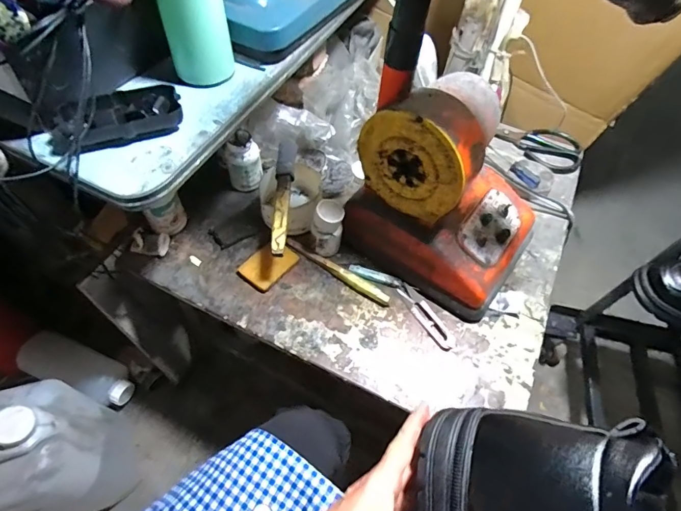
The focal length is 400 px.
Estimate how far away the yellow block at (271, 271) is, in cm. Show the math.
Opposite edges: (250, 285), (289, 248)
Real span across the view ≈ 7.2 cm
Span in the image = √((289 - 250)² + (285 - 248)²) = 54 px
Distance = focal length × real span / span in the image = 400 × 7.2 / 54 = 53.3 cm
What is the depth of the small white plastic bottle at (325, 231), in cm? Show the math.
Opposite edges: (332, 199), (322, 256)
Real span across the view ≈ 7.9 cm
Span in the image = √((332 - 322)² + (256 - 199)²) = 58 px
Distance = focal length × real span / span in the image = 400 × 7.9 / 58 = 54.5 cm
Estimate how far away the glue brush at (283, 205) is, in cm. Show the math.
Opposite edges: (289, 139), (274, 255)
Real span across the view ≈ 15.3 cm
Span in the image = √((289 - 274)² + (255 - 139)²) = 117 px
Distance = focal length × real span / span in the image = 400 × 15.3 / 117 = 52.3 cm
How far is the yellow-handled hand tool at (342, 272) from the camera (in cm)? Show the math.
Opposite edges: (287, 243), (389, 302)
Real span across the view ≈ 16.2 cm
Span in the image = √((389 - 287)² + (302 - 243)²) = 118 px
Distance = focal length × real span / span in the image = 400 × 16.2 / 118 = 54.9 cm
